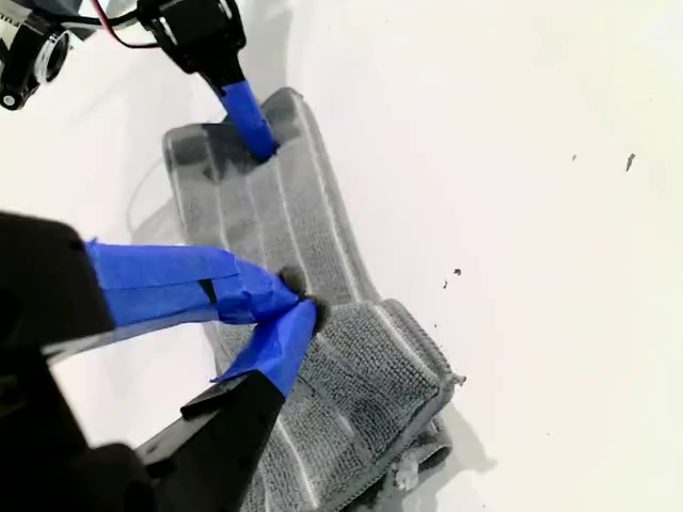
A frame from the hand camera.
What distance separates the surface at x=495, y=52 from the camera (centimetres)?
25.7 centimetres.
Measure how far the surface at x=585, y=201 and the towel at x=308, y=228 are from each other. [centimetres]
13.5 centimetres.
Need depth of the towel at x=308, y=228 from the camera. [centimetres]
26.3 centimetres.
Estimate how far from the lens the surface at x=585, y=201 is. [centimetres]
20.4 centimetres.
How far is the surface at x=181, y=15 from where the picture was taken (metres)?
0.242 metres.
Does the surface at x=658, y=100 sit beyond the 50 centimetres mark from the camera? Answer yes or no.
No.
